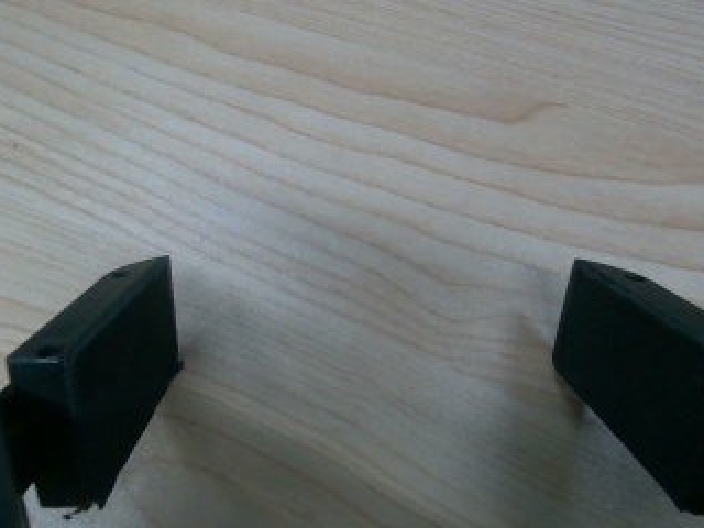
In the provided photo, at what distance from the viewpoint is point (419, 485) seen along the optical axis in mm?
91

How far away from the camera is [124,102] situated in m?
0.132

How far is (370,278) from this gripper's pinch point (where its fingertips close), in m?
0.005

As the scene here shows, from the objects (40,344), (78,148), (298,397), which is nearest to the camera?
(40,344)

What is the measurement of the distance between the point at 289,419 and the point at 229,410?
0.012 metres

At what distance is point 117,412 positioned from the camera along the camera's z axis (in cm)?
6.7

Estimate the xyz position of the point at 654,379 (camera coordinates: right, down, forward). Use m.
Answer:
(0.042, 0.016, 0.070)

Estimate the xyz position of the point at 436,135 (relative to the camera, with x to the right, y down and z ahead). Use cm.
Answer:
(2.3, -3.5, 13.1)

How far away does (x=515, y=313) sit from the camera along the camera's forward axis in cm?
10.8

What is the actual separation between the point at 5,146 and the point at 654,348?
152 mm

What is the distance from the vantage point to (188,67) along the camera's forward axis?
13.9cm

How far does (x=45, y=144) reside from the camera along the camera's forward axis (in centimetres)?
12.3

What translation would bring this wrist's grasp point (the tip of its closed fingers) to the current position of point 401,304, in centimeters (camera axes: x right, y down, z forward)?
(1.0, 0.3, -0.5)

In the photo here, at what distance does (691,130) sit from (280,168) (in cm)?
11.2

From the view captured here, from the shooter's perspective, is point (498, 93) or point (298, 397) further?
point (498, 93)

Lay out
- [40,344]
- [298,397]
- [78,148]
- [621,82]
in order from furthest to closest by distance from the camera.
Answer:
[621,82] > [78,148] > [298,397] > [40,344]

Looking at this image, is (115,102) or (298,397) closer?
(298,397)

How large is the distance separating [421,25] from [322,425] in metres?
0.125

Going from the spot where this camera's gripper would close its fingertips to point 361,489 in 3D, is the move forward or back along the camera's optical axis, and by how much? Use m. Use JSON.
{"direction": "back", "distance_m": 0.023}

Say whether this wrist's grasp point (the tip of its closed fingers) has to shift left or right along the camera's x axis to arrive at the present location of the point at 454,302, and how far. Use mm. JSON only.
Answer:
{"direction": "right", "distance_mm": 22}

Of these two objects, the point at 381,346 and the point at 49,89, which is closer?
the point at 381,346

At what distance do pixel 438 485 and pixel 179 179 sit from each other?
0.093 metres

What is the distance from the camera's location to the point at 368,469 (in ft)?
0.299

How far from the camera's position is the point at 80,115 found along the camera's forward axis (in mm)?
129

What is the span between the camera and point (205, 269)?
0.109 m

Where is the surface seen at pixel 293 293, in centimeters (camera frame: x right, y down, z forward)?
(-1.3, 0.7, 10.7)

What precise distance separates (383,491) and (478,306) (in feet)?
0.144
